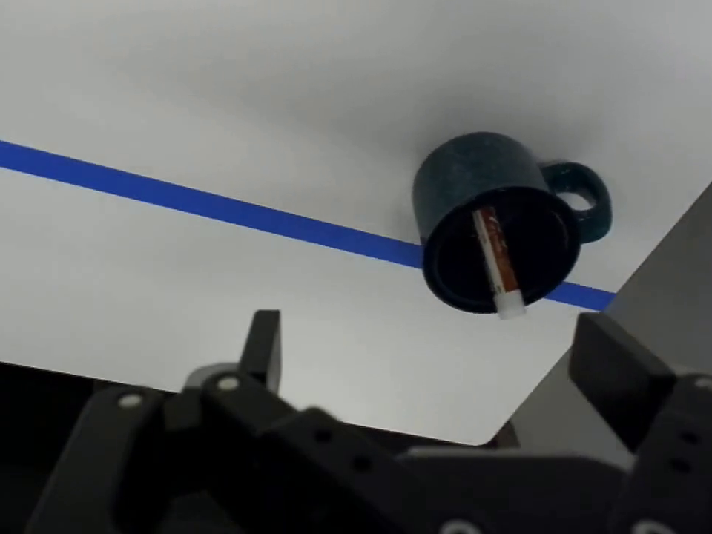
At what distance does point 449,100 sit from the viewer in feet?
1.268

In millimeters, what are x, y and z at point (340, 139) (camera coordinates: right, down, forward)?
(-12, -94, 401)

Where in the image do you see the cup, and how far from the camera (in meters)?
(475, 167), 0.366 meters

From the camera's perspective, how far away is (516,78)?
0.379 metres

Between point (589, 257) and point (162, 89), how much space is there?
0.367 metres

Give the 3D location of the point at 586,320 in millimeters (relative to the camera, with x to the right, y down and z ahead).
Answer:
(64, 15, 158)

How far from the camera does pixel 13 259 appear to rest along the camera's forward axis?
17.85 inches

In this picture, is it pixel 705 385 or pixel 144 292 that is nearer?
pixel 705 385

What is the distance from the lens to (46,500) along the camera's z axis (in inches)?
3.16

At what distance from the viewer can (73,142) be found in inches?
15.35

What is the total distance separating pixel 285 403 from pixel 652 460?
0.207 feet

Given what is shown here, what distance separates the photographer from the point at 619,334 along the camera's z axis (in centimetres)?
14.3

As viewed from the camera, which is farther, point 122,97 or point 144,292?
point 144,292

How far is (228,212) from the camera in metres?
0.437

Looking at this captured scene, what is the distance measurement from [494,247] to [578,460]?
0.281m

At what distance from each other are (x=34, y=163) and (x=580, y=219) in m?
0.393

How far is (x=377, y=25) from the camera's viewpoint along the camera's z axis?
352 mm

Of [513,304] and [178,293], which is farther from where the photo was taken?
[178,293]
